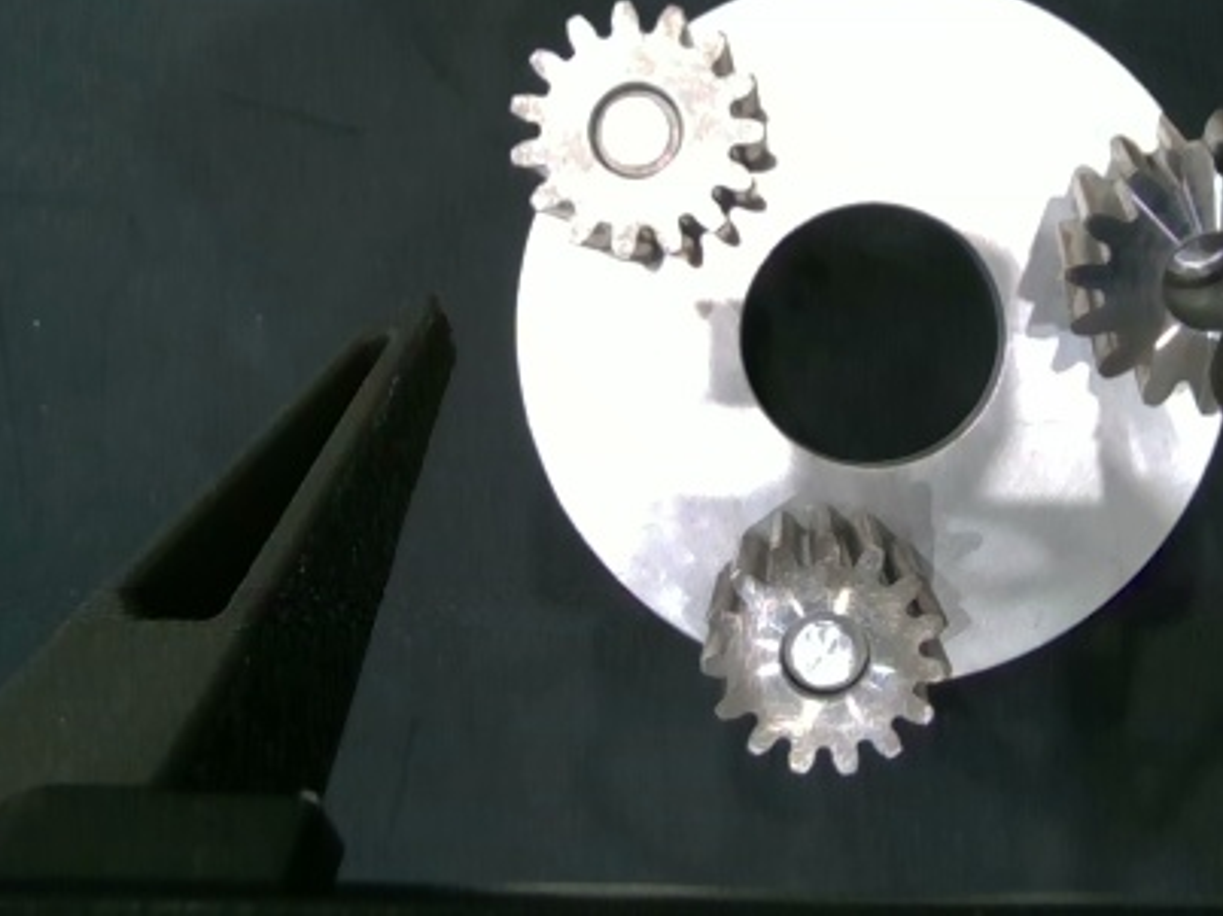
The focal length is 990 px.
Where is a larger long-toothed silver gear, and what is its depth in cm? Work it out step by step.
Location: (822, 643)
Edge pixels: (803, 769), (854, 516)
Size in the image = √((854 − 803)² + (769 − 516)²) = 258 px
Actual size ≈ 4.6 cm
Depth = focal length × actual size ÷ size in the image = 990 × 4.6 ÷ 258 = 17.7 cm
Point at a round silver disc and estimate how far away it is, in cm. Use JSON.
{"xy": [944, 98], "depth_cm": 18.7}
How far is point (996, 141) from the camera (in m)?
0.19
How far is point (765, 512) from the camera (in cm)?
19.2
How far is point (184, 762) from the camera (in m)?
0.07
